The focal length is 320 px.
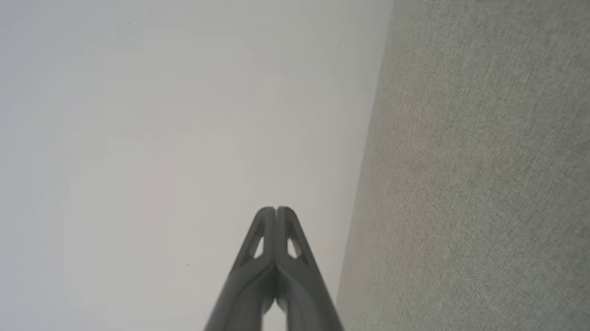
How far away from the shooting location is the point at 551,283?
0.492 ft

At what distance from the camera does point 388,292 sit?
32.3 cm

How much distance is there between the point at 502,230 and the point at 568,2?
0.111 meters

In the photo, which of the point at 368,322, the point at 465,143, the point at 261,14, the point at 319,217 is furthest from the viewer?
the point at 319,217

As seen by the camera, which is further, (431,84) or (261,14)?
(261,14)

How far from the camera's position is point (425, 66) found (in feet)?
0.834

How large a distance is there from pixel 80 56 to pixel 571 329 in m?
0.604

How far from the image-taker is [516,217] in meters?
0.168

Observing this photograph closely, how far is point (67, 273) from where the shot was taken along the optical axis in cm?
63.5

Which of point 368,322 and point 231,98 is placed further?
point 231,98

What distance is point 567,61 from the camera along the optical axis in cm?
13.9

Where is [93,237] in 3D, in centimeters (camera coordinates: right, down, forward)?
(-40.0, 14.5, 60.9)

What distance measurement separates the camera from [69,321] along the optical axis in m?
0.691

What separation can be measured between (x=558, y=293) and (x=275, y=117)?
18.04 inches

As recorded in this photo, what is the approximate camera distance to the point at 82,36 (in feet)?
1.497

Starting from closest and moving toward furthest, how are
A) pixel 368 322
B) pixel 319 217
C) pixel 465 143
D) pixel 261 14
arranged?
pixel 465 143 < pixel 368 322 < pixel 261 14 < pixel 319 217

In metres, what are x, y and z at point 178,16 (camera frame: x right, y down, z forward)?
(-0.179, -0.228, 0.476)

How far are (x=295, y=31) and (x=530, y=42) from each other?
0.406 metres

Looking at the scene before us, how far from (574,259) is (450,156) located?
9.4 centimetres

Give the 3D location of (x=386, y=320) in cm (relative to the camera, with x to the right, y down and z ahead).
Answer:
(9.1, 15.5, 32.8)

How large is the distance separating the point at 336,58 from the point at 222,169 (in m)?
0.276

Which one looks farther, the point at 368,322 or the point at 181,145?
the point at 181,145

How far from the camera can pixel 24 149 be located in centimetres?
51.4
